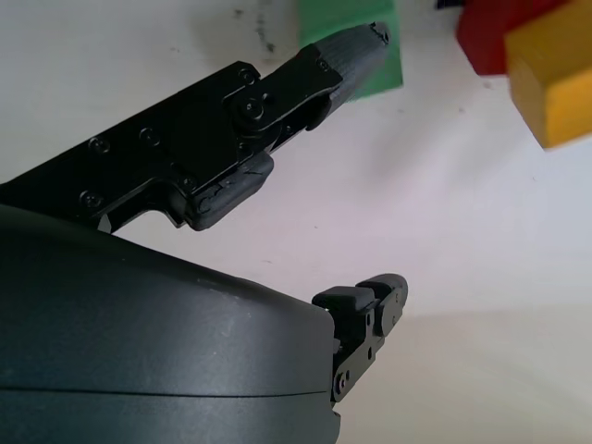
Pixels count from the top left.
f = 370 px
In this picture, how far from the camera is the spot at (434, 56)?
About 24.5 cm.
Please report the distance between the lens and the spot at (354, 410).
About 74.4 cm.
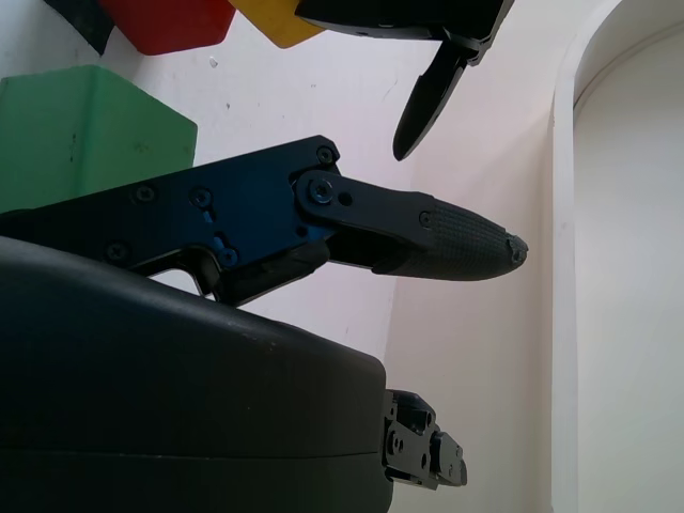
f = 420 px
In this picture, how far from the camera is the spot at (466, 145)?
About 97.0 cm.
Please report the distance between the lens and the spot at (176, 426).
About 5.7 cm.
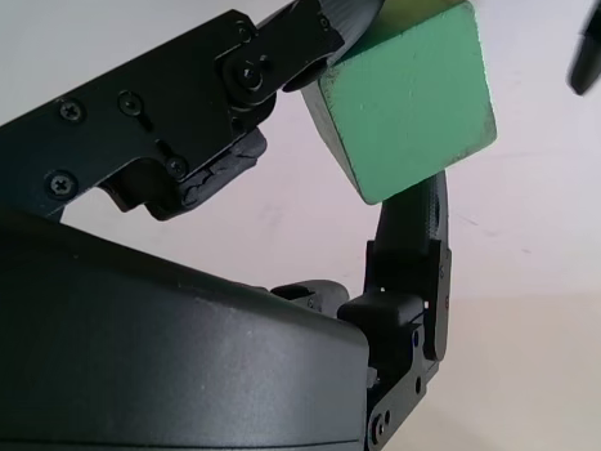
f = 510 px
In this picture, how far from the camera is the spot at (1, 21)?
About 30.9 cm.
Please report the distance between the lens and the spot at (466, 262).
About 66.0 cm.
